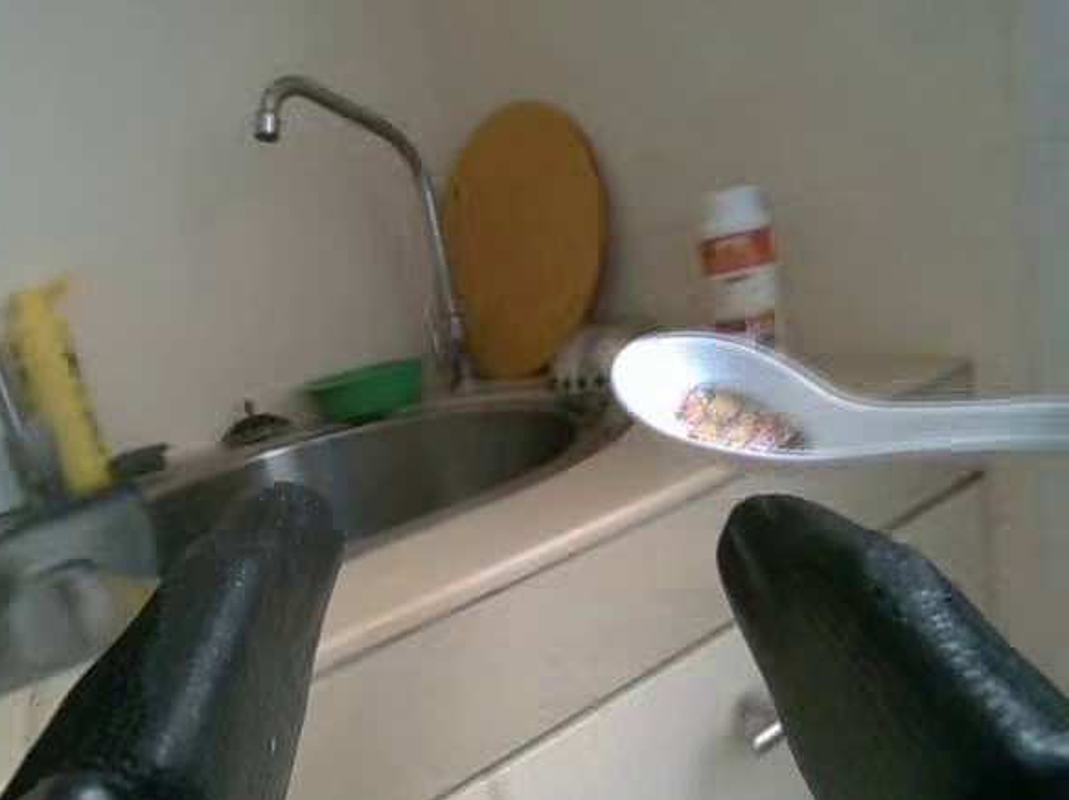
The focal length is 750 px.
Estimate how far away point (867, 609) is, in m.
0.07
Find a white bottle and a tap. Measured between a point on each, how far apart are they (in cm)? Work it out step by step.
White bottle: at (740, 258), depth: about 51.6 cm
Tap: at (446, 326), depth: about 85.4 cm
Offset in the image plane: about 22.2 cm
Depth offset = 85.4 - 51.6 = 33.8 cm
Distance = sqrt(offset in the image plane^2 + depth offset^2) = sqrt(22.2^2 + 33.8^2) = 40.4 cm
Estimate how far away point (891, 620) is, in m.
0.07
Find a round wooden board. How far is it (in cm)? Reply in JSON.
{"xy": [514, 285], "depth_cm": 81.0}
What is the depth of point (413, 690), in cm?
28.1
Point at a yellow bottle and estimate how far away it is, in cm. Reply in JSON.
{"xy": [41, 339], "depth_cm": 66.8}
